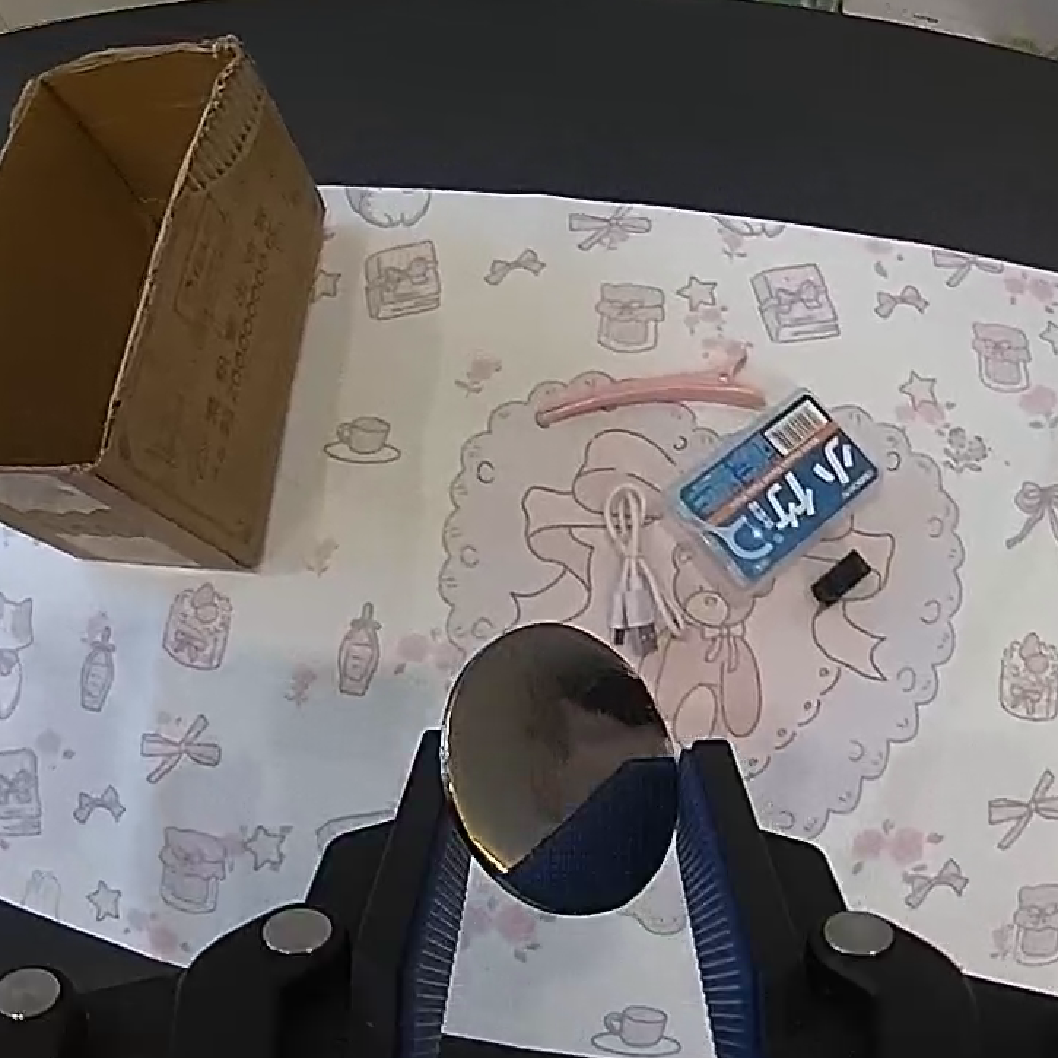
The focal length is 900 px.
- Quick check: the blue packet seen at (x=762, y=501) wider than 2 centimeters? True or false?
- True.
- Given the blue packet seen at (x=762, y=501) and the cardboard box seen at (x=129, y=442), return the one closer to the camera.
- The cardboard box.
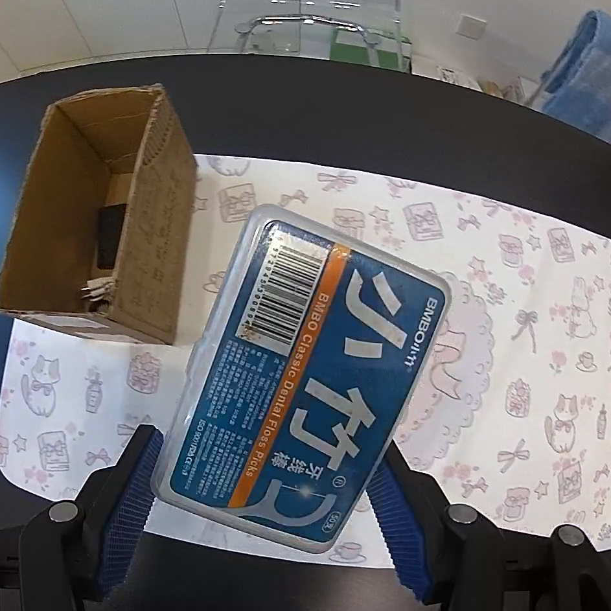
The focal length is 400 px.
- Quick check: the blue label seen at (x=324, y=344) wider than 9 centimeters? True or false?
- False.
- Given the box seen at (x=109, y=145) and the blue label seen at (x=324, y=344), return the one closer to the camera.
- The blue label.
